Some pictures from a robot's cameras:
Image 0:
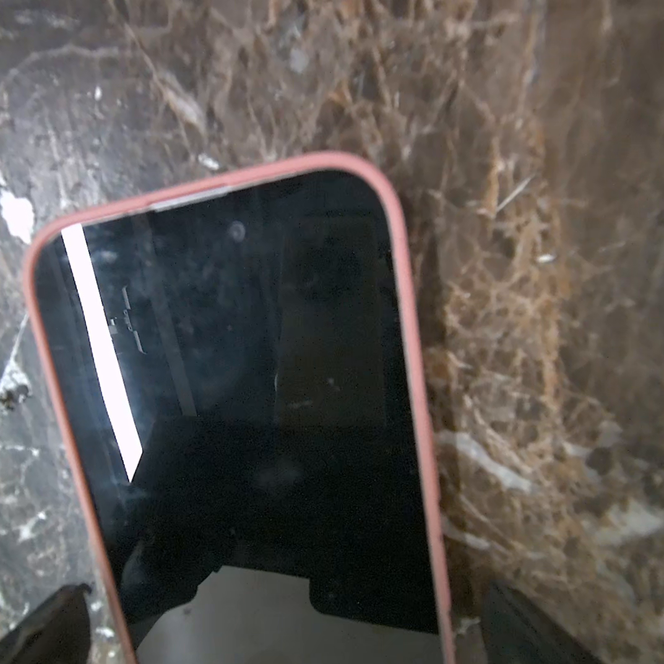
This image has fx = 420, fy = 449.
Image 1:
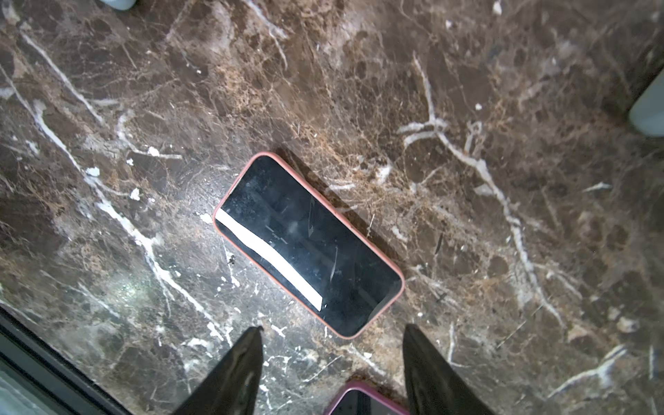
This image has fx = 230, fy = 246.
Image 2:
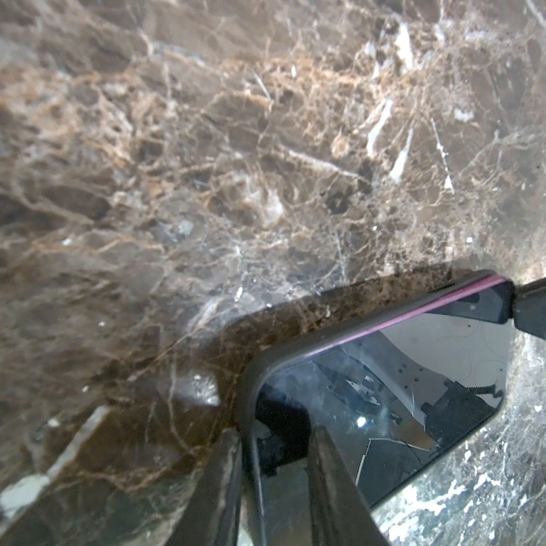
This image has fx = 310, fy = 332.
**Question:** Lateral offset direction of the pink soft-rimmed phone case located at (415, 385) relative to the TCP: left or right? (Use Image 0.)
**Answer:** Right

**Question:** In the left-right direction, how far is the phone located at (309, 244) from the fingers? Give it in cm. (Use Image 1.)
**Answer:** Left 1.6 cm

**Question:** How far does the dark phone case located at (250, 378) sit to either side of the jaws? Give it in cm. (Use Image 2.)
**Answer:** Left 0.6 cm

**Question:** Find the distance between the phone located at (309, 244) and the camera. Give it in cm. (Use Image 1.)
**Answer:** 18.1 cm

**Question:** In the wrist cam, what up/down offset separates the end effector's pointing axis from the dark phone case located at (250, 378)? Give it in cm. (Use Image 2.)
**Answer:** Up 2.4 cm

